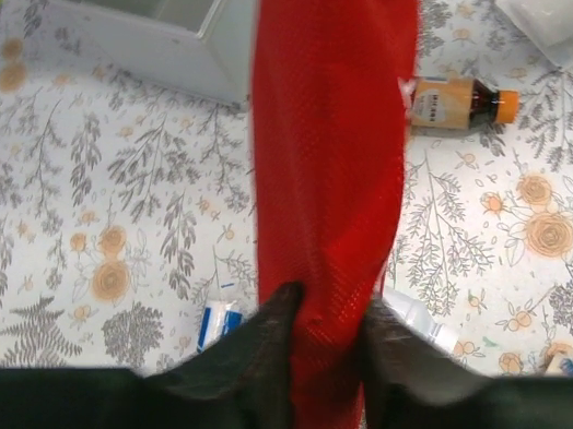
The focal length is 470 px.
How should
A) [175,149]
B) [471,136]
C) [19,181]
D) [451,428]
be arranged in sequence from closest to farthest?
[451,428]
[471,136]
[175,149]
[19,181]

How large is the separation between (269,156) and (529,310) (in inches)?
13.13

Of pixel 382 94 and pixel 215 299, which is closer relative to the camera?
pixel 382 94

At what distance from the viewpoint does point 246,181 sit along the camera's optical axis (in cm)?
47.1

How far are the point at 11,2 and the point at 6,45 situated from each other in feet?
0.205

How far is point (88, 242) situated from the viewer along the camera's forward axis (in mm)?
497

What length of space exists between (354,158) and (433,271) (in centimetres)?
31.6

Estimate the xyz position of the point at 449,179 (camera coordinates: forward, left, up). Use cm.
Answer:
(42.1, -15.1, 3.2)

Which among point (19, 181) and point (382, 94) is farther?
point (19, 181)

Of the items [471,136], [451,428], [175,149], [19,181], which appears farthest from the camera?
[19,181]

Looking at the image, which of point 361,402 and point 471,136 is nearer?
point 361,402

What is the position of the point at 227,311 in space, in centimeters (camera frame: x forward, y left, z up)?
(41.0, 4.9, -8.4)

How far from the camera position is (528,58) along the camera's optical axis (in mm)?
437

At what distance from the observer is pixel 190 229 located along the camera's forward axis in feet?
1.548

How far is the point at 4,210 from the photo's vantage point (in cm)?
53.5

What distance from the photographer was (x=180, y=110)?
51.7cm

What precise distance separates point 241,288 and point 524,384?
41.7 cm

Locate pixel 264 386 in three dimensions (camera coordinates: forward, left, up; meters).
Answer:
(0.081, 0.004, -0.030)

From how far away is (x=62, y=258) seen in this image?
499mm

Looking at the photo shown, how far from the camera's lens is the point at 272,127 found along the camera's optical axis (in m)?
0.123

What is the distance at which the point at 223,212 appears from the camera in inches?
18.46

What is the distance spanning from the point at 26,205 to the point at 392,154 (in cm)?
51.1

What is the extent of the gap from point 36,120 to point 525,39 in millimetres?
530
